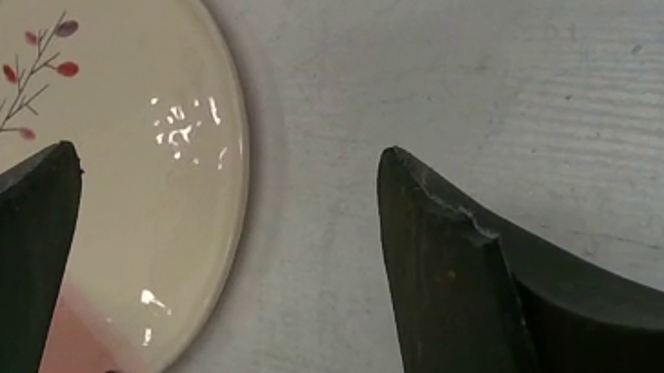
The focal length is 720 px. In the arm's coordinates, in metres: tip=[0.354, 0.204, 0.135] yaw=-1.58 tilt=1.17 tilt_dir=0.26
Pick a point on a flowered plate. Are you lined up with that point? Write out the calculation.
Flowered plate: at (88, 48)
Where the gripper would land if lowered straight down: (422, 192)
Error right in the image ≈ -0.159 m
Error up in the image ≈ 0.072 m
Image right, in the arm's axes = (cos(yaw), sin(yaw)) = (cos(-1.58), sin(-1.58)) = (-0.009, -1.000)
Image up, in the arm's axes = (-sin(yaw), cos(yaw)) = (1.000, -0.009)
Move = error right × image right + error up × image up = -0.159 × (-0.009, -1.000) + 0.072 × (1.000, -0.009) = (0.073, 0.158) m
Goal = tip + move = (0.354, 0.204) + (0.073, 0.158) = (0.427, 0.362) m
Length of the move = √(0.073² + 0.158²) = 0.174 m
Lined up (within 0.02 m)? 0.174 ≥ 0.02, so no
